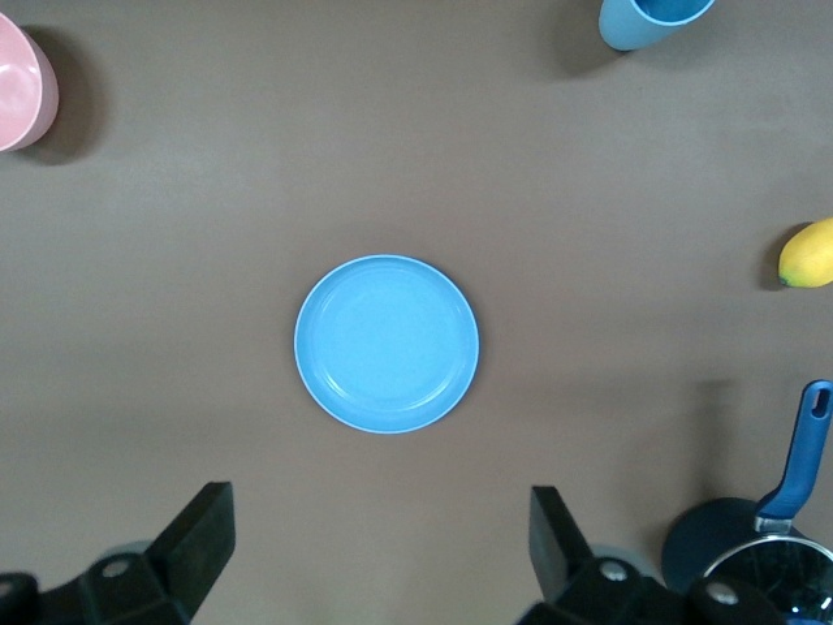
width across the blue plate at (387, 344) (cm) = 20.2
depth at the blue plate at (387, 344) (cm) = 56.2
